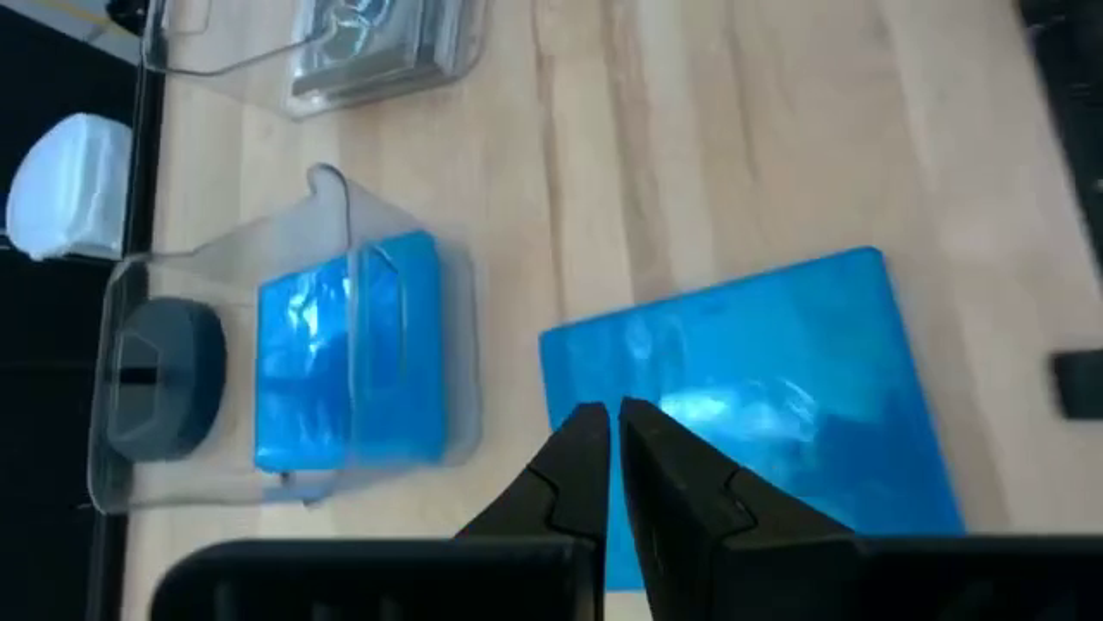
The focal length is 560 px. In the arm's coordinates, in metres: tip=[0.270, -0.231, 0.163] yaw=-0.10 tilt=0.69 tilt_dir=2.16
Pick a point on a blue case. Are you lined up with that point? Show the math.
Blue case: at (767, 356)
Spot straight below the gripper: (749, 411)
Gap right in the image ≈ 0.010 m
Gap up in the image ≈ 0.024 m
Image right, in the arm's axes = (cos(yaw), sin(yaw)) = (cos(-0.10), sin(-0.10)) = (0.995, -0.100)
Image up, in the arm's axes = (-sin(yaw), cos(yaw)) = (0.100, 0.995)
Move = gap right × image right + gap up × image up = 0.010 × (0.995, -0.100) + 0.024 × (0.100, 0.995) = (0.012, 0.023) m
New position = tip + move = (0.270, -0.231) + (0.012, 0.023) = (0.282, -0.208) m
Distance to move = √(0.012² + 0.023²) = 0.026 m
Lined up (within 0.02 m)? 0.026 ≥ 0.02, so no
